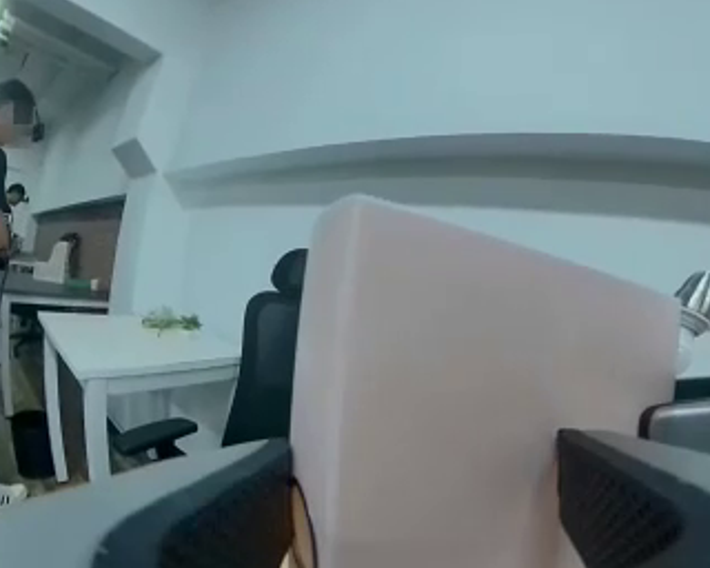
**how far between the surface at (617,54) and the surface at (143,418)
(Unit: mm) Digits only.**
2448

**Which is further off, the surface at (691,58) or the surface at (413,5)?**
surface at (413,5)

**Can you see the pink box?**
yes

